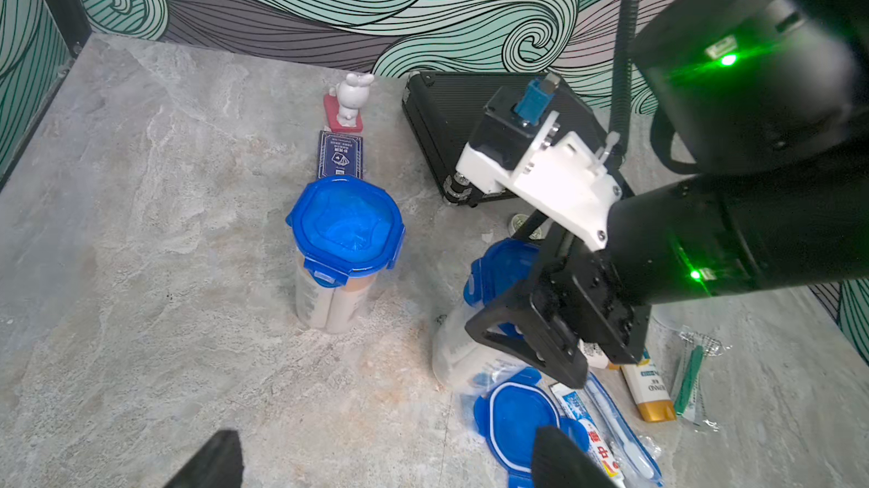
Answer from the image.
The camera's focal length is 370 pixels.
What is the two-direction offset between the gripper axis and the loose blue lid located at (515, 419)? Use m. Right by 0.129 m / down by 0.232 m.
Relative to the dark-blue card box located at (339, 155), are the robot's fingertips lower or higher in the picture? Lower.
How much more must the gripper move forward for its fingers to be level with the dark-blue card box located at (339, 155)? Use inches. 16.1 in.
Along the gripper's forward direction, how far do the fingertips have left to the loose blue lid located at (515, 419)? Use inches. 7.3 in.
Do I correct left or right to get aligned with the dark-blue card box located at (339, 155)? Left.
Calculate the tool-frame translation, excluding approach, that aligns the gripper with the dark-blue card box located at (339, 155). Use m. Left by 0.059 m / down by 0.049 m.
